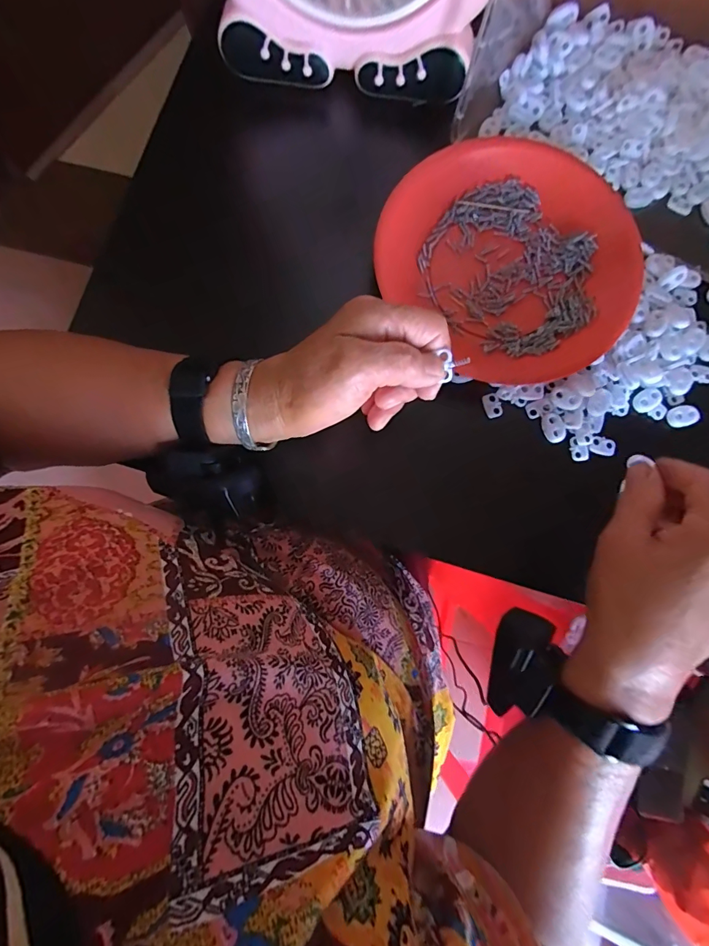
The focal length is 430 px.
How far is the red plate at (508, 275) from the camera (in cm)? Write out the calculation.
Edges: (373, 260), (643, 260)
Actual span ≈ 21.0 cm
Span in pixels = 643 − 373 = 270 px
Depth = focal length × actual span ÷ span in pixels = 430 × 21.0 ÷ 270 = 33.4 cm
